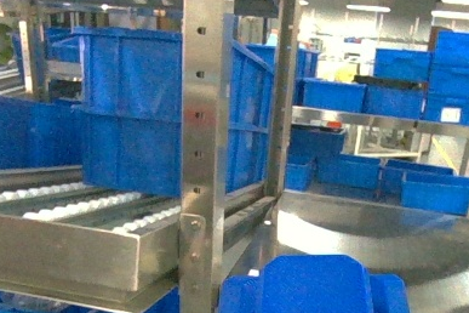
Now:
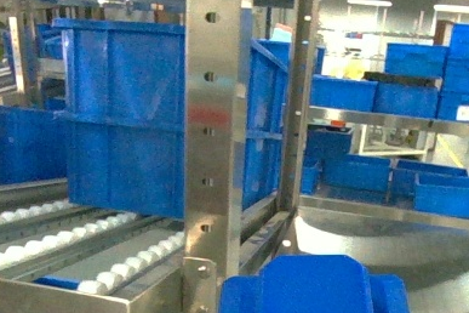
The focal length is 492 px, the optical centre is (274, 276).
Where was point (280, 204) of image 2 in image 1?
[267, 190]
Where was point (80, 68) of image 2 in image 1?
[94, 69]
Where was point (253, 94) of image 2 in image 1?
[243, 92]
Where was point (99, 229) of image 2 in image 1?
[111, 203]
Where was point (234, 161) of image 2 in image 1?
[219, 139]
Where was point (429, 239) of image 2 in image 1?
[396, 220]
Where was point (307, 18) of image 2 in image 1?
[290, 27]
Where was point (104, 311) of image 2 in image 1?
[121, 244]
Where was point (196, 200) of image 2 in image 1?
[190, 170]
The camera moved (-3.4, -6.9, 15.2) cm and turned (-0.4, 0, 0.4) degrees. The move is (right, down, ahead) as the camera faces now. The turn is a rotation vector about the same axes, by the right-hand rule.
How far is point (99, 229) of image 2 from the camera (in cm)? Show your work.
Same point in image 1: (111, 203)
Lens distortion: small
With the camera's turn undone = (111, 203) rotated by (0.4, 0, -0.4) degrees = (110, 201)
Disparity in y = 201 - 229 = -28 px
Pixels from centre = 201 - 276 = -75 px
Depth = (focal length · move down - pixels from centre · move ahead) / disparity = (492 · (-6.9) - (-75) · 15.2) / (-28) = (-3394.8 - (-1140)) / (-28) = -2254.8 / (-28) = 80.5 cm
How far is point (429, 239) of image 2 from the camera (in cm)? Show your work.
Same point in image 1: (396, 220)
Lens distortion: small
With the camera's turn undone = (396, 220) rotated by (0.4, 0, -0.4) degrees = (396, 216)
Disparity in x = 396 - 429 = -33 px
Pixels from centre = 396 - 274 = 122 px
Depth = (focal length · move right - pixels from centre · move ahead) / disparity = (492 · (-3.4) - 122 · 15.2) / (-33) = (-1672.8 - 1854.4) / (-33) = -3527.2 / (-33) = 106.9 cm
